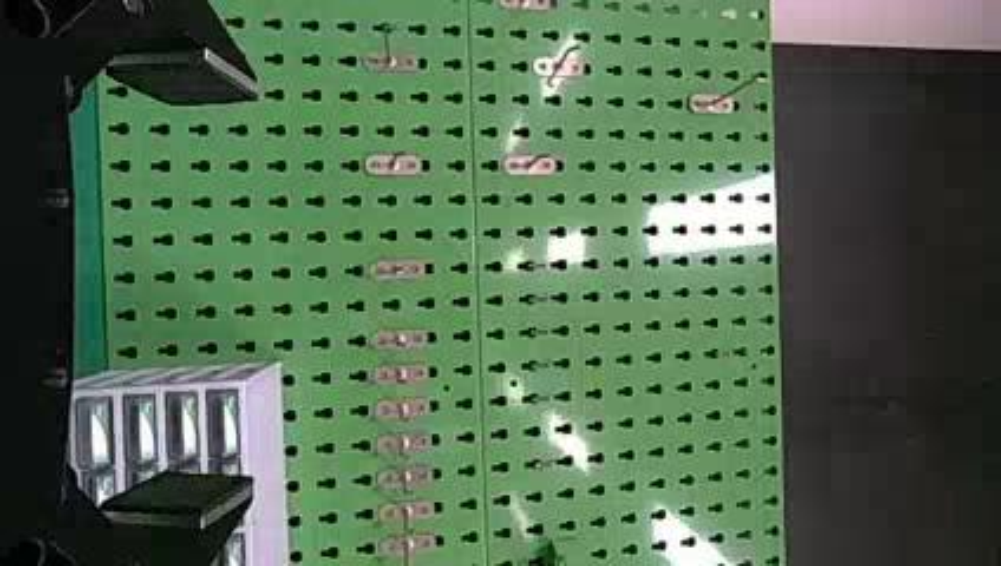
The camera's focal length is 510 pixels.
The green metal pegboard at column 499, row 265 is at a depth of 77cm.
